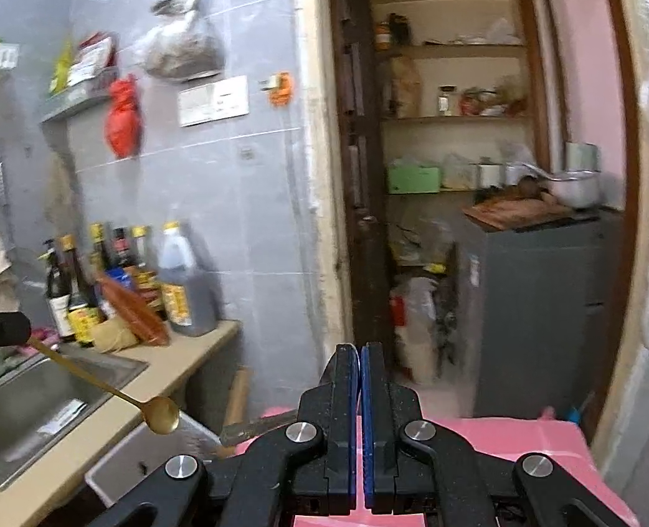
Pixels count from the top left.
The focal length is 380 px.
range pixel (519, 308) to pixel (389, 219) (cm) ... 108
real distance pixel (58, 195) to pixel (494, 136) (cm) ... 198
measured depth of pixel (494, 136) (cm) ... 184
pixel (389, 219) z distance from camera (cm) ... 204
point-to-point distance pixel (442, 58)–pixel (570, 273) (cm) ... 140
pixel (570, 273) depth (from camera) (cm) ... 100
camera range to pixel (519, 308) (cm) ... 106
